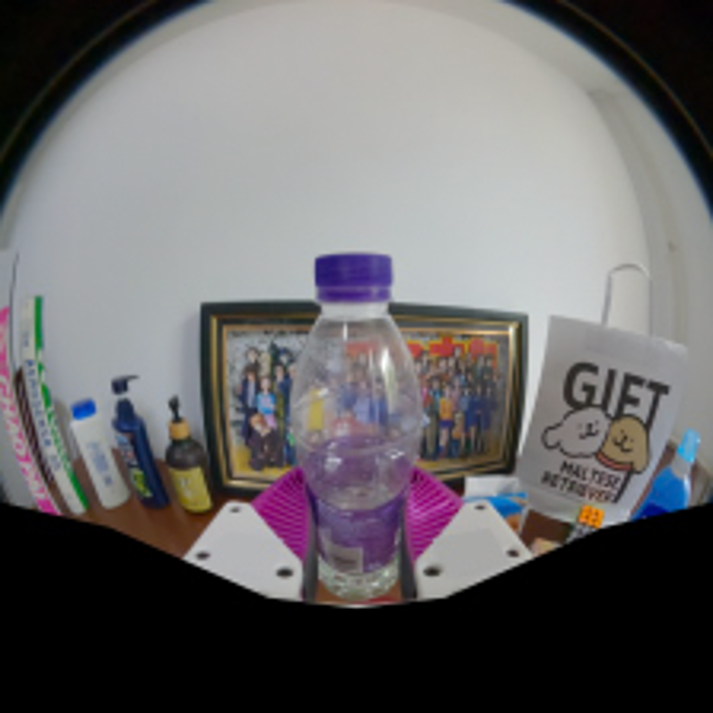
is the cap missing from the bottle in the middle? No, it's on.
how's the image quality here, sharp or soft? It's a bit soft and low-res, though the main objects are still easy to make out.
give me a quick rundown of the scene A clear plastic bottle with a purple cap stands between the gripper's two pale jaws, with a bright magenta ribbed item behind it. Further back on a brown surface are a framed group picture, some pump bottles and upright packages on the left, and a bag reading GIFT on the right. The wall behind is plain and pale.
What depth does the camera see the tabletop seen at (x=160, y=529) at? 28.6 cm
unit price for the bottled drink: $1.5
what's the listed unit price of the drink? $1.5
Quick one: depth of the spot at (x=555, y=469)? 34.8 cm
